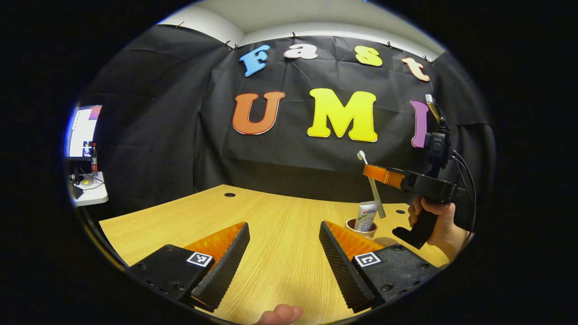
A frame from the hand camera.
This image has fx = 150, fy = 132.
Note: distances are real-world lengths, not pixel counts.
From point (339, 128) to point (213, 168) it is 71.7cm.
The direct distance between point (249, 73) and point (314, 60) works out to 41.6cm.
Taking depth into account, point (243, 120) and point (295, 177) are 44.4cm apart.
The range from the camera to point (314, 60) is 62.9cm.
